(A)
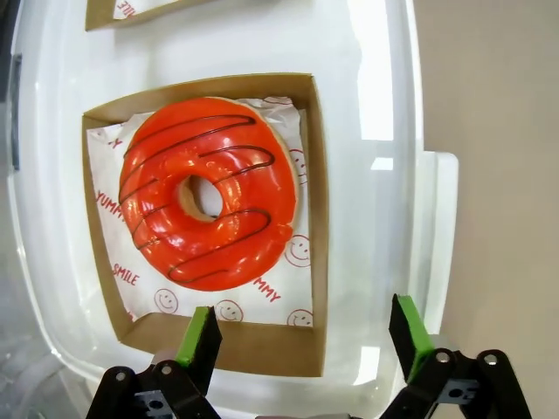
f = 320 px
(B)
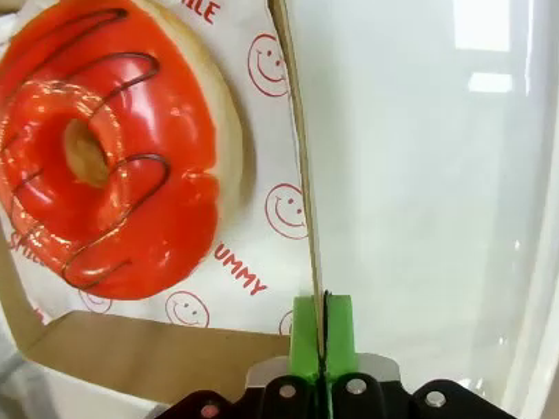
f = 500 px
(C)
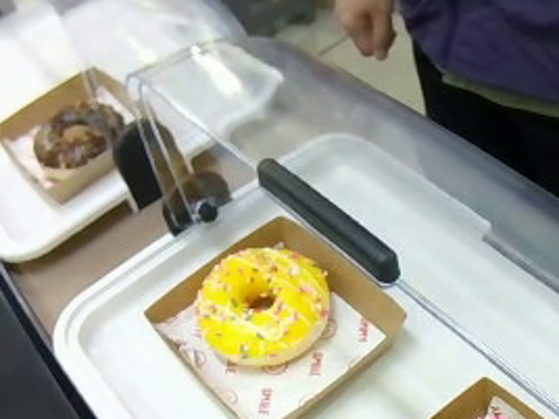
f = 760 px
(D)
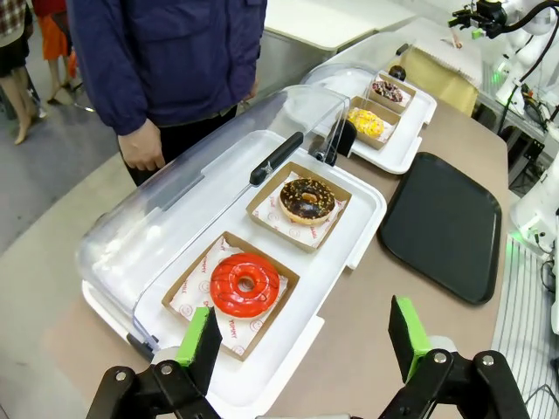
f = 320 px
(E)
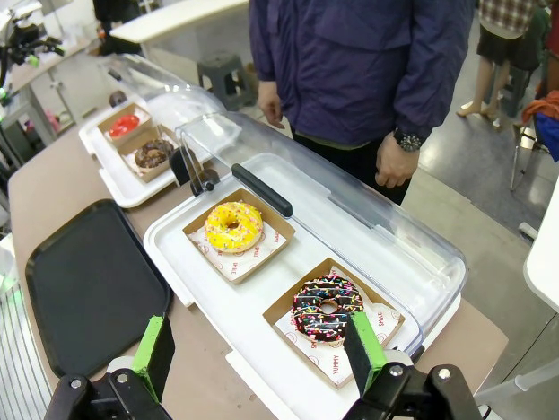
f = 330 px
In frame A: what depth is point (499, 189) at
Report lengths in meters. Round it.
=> 0.14 meters
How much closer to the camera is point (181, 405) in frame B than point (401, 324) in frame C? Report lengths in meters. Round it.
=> 0.39 meters
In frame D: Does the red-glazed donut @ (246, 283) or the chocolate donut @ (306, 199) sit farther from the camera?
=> The chocolate donut
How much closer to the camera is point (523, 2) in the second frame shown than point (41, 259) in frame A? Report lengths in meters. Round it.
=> 0.06 meters
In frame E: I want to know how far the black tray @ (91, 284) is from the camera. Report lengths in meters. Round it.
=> 0.52 meters
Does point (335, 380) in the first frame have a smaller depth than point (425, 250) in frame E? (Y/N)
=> Y
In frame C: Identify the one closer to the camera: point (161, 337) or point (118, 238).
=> Point (161, 337)
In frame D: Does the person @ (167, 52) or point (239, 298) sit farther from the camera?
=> The person @ (167, 52)
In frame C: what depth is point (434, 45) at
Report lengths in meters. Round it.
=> 0.70 meters
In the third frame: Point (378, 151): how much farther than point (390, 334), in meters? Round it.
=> 0.13 meters
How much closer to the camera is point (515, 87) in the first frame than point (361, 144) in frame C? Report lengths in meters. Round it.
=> 0.51 meters
